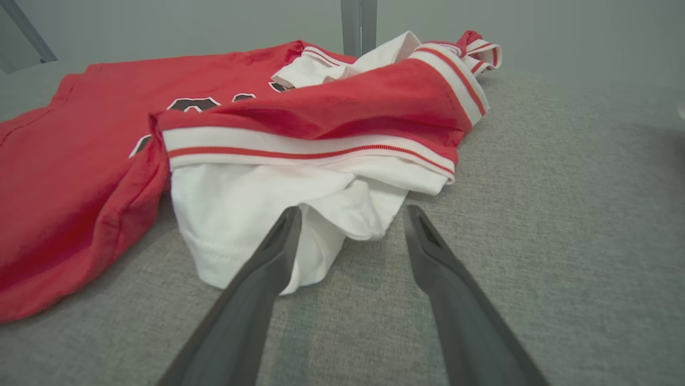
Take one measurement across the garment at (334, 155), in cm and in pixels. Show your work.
True size ≈ 18.3 cm
Endpoints: (179, 224), (482, 90)
Apparent size = √((482 - 179)² + (224 - 90)²) = 331 px
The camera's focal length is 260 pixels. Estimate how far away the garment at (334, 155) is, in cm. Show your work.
Distance from the camera = focal length × true size / apparent size = 260 × 18.3 / 331 = 14.4 cm
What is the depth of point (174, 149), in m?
0.121
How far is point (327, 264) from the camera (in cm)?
11.9
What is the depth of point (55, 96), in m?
0.256
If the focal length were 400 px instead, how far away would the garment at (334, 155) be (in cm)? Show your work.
Distance from the camera = focal length × true size / apparent size = 400 × 18.3 / 331 = 22.1 cm
